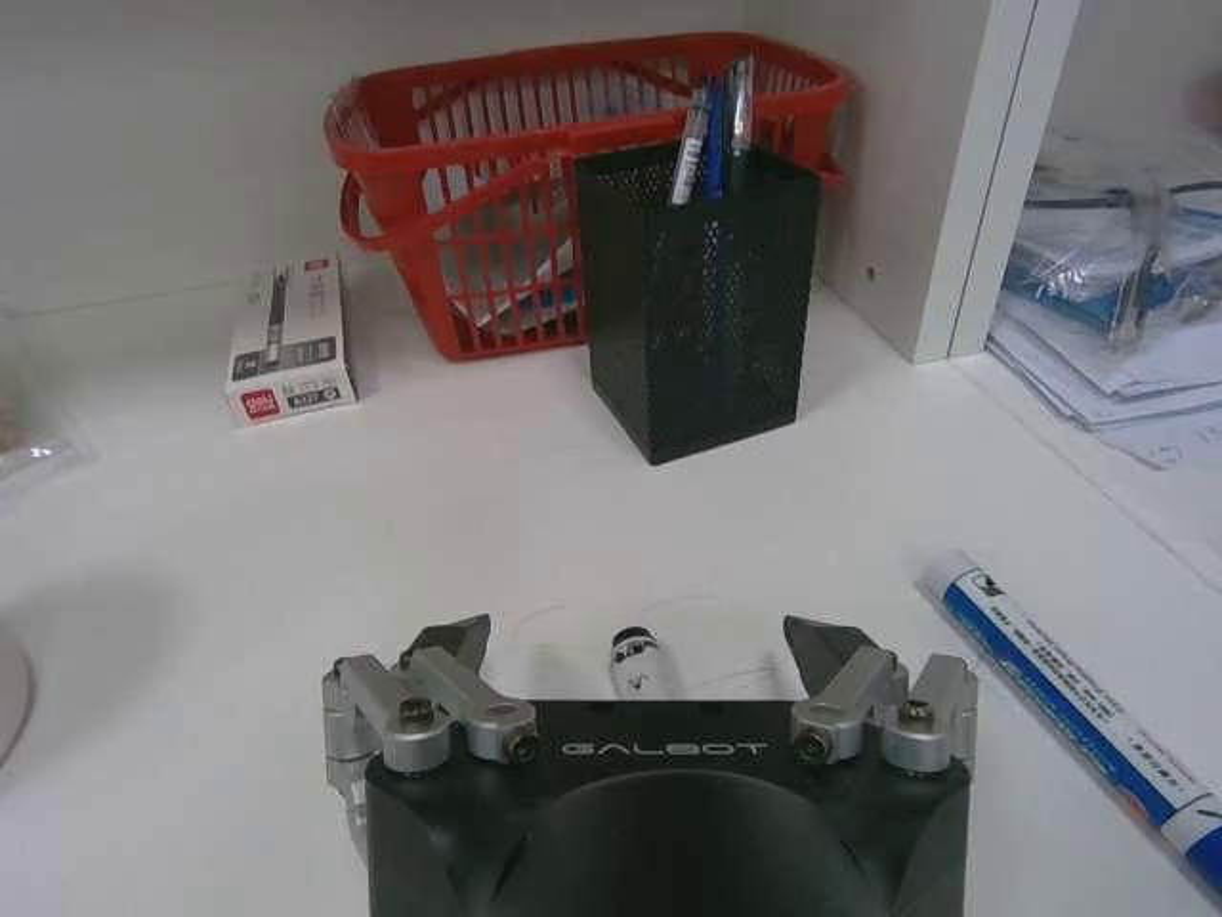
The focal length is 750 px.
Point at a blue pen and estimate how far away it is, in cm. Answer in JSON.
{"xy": [1074, 723], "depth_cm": 20.1}
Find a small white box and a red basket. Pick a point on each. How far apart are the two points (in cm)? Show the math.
Small white box: pixel (293, 339), depth ~ 38.2 cm
Red basket: pixel (518, 172), depth ~ 31.4 cm
Gap across the image ~ 13.6 cm
Depth gap = 38.2 - 31.4 = 6.8 cm
Total distance = sqrt(gap across the image**2 + depth gap**2) = sqrt(13.6**2 + 6.8**2) = 15.2 cm
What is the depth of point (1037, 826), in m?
0.192
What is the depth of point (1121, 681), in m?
0.222
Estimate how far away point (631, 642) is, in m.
0.230
